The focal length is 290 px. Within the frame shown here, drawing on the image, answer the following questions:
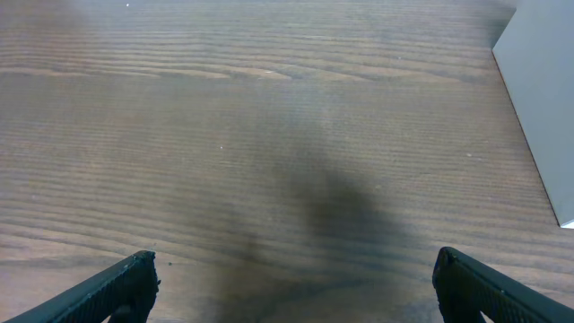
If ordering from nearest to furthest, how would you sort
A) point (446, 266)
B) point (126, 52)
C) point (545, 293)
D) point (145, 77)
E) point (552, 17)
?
point (446, 266) < point (545, 293) < point (552, 17) < point (145, 77) < point (126, 52)

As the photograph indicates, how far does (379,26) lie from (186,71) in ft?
0.71

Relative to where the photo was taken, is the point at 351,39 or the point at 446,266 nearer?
the point at 446,266

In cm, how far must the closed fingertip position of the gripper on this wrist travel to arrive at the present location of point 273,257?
10.1

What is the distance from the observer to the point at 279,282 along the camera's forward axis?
18.3 centimetres

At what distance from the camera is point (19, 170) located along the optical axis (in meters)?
0.24

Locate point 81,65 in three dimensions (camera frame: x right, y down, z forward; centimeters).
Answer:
(-22.7, -10.6, 31.5)

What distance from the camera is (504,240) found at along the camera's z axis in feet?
0.62

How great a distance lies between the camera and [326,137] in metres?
0.24

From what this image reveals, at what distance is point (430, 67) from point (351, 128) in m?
0.11

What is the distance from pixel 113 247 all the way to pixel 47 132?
14.6cm

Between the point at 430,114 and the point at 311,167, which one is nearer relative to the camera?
the point at 311,167

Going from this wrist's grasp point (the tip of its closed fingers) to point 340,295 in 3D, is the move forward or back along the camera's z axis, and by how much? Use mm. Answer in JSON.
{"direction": "forward", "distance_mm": 81}

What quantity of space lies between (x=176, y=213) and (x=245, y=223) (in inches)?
2.06

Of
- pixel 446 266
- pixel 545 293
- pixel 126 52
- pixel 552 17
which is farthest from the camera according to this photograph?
pixel 126 52

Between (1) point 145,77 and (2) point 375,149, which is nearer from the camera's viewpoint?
(2) point 375,149

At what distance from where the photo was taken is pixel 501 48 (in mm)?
273

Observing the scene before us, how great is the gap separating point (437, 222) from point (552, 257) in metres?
0.07

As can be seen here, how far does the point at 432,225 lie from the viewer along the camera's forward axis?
0.20m

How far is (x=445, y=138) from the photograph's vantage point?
0.771 feet

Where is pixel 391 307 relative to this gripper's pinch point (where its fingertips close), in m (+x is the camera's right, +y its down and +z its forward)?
(0.062, 0.052, 0.076)

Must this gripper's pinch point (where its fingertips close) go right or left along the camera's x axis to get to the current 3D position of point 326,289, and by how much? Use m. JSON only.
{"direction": "right", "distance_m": 0.024}

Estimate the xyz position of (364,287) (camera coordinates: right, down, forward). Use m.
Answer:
(0.047, 0.077, 0.178)

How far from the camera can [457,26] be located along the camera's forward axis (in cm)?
31.4

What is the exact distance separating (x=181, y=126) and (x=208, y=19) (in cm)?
16.7

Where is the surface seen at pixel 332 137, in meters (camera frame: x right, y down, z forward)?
(0.036, -0.020, 0.242)

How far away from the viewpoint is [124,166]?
0.24 metres
